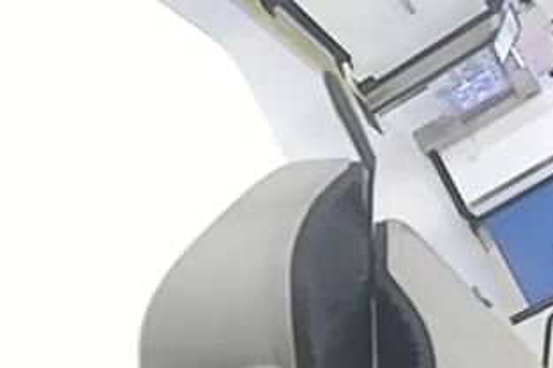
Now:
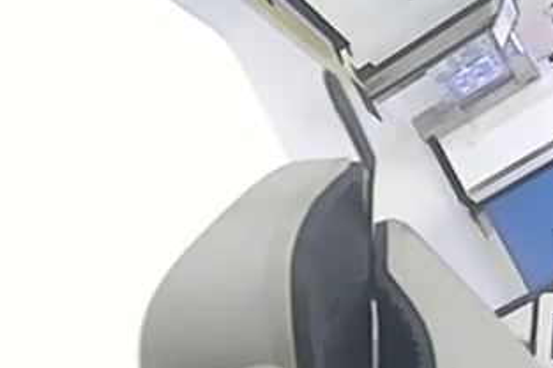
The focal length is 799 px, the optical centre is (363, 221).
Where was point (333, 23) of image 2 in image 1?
[335, 37]
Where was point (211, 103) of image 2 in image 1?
[214, 115]
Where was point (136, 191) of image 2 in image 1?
[140, 202]
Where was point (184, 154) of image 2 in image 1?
[188, 166]
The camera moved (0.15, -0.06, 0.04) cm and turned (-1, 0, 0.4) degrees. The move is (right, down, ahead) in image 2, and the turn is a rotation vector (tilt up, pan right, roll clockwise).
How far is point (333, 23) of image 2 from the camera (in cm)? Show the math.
Match in image 1: (335, 37)
Lens distortion: small
With the camera's turn undone = (335, 37) rotated by (1, 0, -0.4) degrees = (334, 22)
Parallax in x = 334 - 333 = 1 px, too small to triangulate
Estimated depth: about 389.8 cm
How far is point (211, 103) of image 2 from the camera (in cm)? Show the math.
Match in image 1: (214, 115)
Lens distortion: small
With the camera's turn undone = (214, 115) rotated by (1, 0, -0.4) degrees = (213, 102)
Parallax in x = 213 - 211 = 2 px, too small to triangulate
Estimated depth: about 63.8 cm
